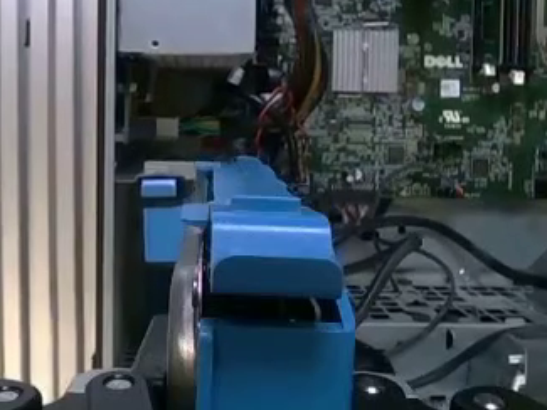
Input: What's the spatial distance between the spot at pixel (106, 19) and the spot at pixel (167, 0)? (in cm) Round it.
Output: 3 centimetres
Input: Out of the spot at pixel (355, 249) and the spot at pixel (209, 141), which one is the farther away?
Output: the spot at pixel (355, 249)
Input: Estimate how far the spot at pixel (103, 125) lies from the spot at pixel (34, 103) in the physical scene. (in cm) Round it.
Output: 18 centimetres
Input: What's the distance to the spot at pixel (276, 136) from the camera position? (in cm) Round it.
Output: 41 centimetres
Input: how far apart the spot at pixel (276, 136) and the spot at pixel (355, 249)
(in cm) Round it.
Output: 11 centimetres
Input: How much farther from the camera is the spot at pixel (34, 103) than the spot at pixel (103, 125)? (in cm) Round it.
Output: 15 centimetres
